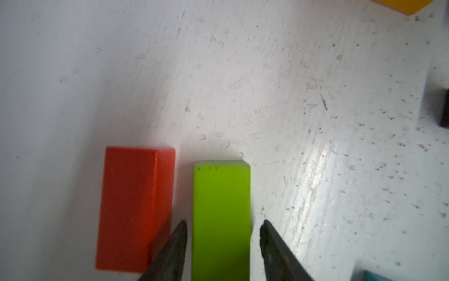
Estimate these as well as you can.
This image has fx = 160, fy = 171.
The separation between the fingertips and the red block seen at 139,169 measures 5.8 centimetres.
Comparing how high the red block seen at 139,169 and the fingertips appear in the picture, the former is higher.
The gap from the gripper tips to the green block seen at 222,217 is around 2.1 centimetres.
